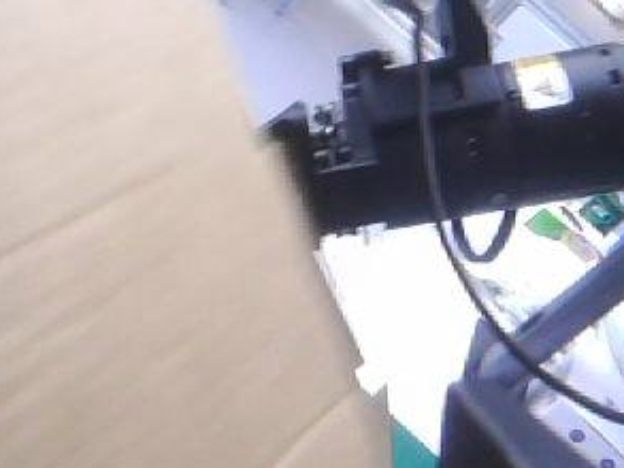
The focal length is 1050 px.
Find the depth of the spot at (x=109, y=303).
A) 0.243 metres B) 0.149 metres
B
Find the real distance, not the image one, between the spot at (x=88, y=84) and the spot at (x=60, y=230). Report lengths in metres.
0.023 metres
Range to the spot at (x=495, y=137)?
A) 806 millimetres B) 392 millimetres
B
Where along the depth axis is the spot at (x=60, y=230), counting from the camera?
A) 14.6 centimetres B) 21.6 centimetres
A
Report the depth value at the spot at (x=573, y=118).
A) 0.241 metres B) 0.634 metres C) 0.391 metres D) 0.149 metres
C
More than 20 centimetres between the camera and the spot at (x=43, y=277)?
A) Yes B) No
B
